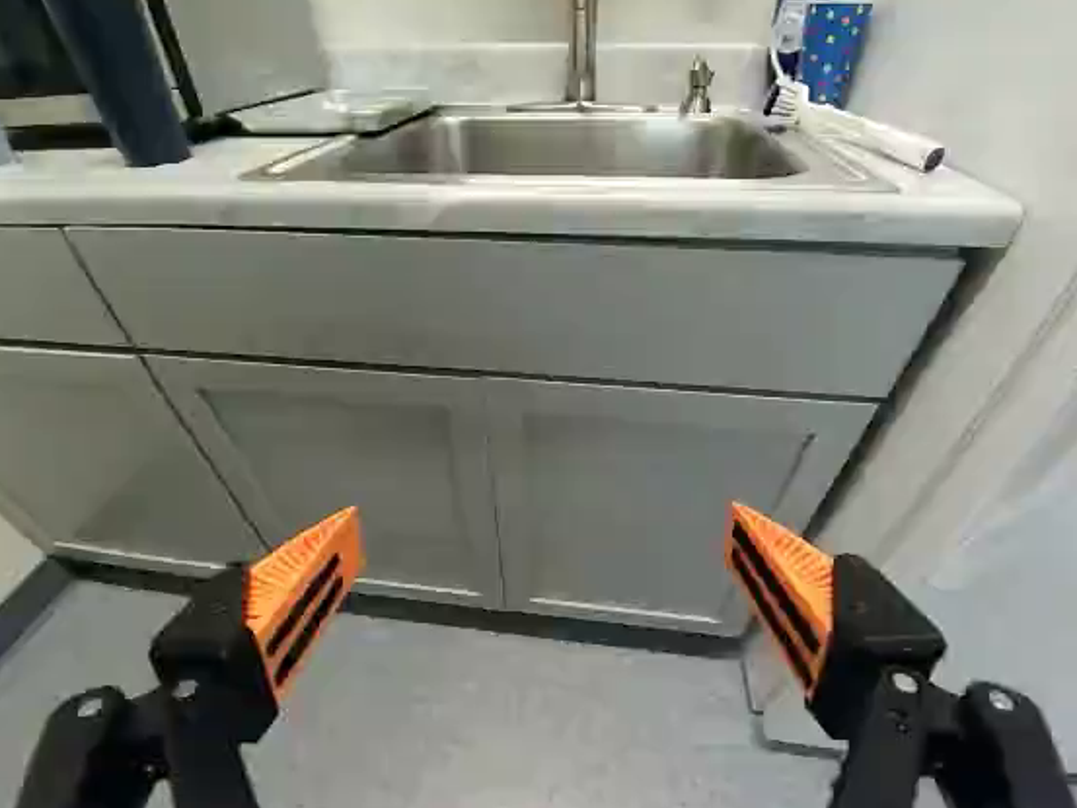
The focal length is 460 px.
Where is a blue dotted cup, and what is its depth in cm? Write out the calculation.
Position in the image: (836, 28)
Opposite edges: (805, 43), (860, 55)
Span in pixels = √((860 - 805)² + (55 - 43)²) = 56 px
Actual span ≈ 7.9 cm
Distance from the camera = focal length × actual span / span in pixels = 460 × 7.9 / 56 = 64.9 cm
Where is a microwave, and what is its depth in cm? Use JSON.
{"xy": [230, 18], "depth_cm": 62.1}
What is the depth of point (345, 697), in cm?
83.9
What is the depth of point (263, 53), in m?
0.69
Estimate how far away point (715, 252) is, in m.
0.42
